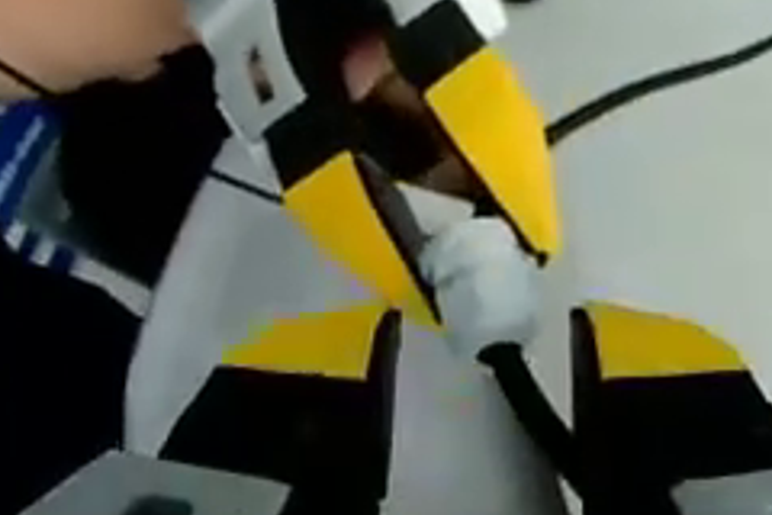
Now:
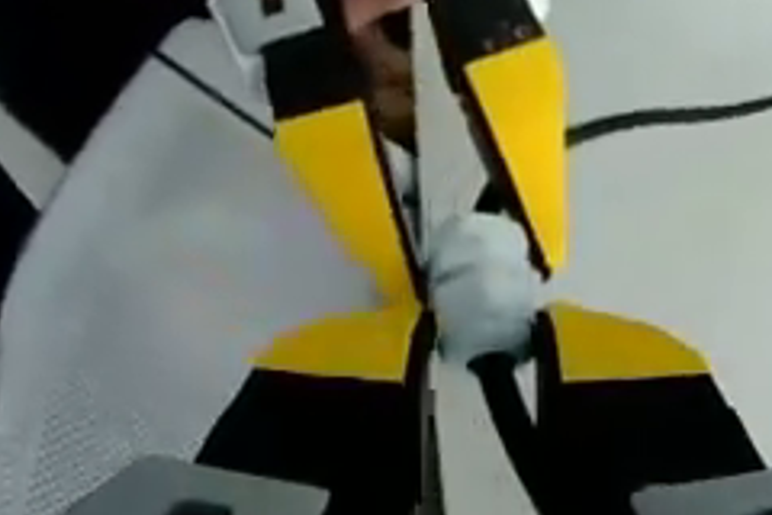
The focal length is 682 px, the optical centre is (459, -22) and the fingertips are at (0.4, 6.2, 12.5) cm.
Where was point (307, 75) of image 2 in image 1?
[307, 145]
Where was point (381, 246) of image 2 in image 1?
[394, 273]
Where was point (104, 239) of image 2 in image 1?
[194, 346]
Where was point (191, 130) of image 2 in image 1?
[252, 230]
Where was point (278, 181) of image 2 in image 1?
[308, 245]
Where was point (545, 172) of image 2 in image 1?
[518, 166]
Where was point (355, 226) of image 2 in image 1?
[372, 263]
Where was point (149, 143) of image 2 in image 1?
[218, 252]
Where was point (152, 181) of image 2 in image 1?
[225, 284]
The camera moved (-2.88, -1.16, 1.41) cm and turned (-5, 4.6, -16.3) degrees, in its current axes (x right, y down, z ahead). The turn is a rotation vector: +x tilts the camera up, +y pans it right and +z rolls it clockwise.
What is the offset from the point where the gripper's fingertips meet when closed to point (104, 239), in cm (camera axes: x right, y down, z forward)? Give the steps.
In image 1: (194, 346)
Lens distortion: too large to triangulate
Estimated depth ≈ 25.9 cm
Right of the camera ≈ -15.8 cm
Down from the camera ≈ 11.7 cm
Offset = (right, down, depth) - fingertips = (-15.8, 11.7, 25.9) - (0.4, 6.2, 12.5) = (-16.2, 5.5, 13.4) cm
Would the fingertips close on that exact spot? no
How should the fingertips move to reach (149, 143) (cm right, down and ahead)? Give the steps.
In image 1: (218, 252)
Lens distortion: too large to triangulate
Estimated depth ≈ 30.6 cm
Right of the camera ≈ -15.3 cm
Down from the camera ≈ 8.1 cm
Offset = (right, down, depth) - fingertips = (-15.3, 8.1, 30.6) - (0.4, 6.2, 12.5) = (-15.7, 1.9, 18.1) cm
Would the fingertips close on that exact spot? no
